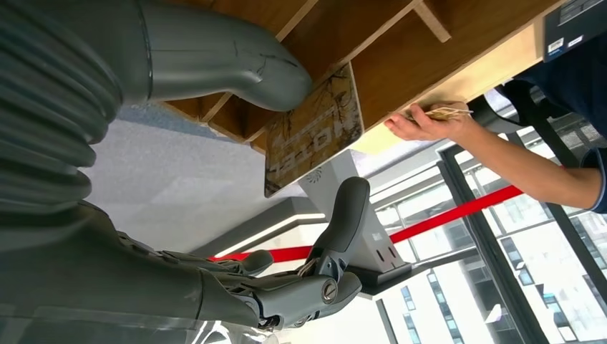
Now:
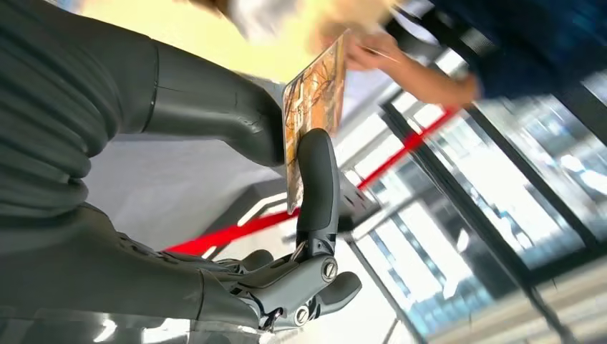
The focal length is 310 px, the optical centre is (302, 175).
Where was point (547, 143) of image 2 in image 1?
out of view
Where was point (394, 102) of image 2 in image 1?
[455, 154]
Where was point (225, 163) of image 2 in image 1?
hidden
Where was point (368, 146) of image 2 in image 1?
[416, 190]
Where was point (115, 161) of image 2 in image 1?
[170, 148]
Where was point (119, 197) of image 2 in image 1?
[165, 179]
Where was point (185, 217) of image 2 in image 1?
[219, 211]
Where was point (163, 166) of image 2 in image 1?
[212, 162]
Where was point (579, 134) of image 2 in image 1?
out of view
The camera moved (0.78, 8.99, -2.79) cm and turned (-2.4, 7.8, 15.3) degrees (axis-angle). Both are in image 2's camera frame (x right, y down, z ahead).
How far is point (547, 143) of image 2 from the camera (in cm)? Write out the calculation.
In image 1: out of view, so can't triangulate
Estimated depth ~ 283.0 cm
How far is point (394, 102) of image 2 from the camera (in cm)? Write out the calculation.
In image 1: (455, 154)
Lens distortion: small
With the camera's turn undone = (455, 154) rotated by (2.4, -7.8, -15.3) degrees = (395, 110)
Parallax in y = 110 - 102 = 8 px, too small to triangulate
Estimated depth ~ 343.8 cm
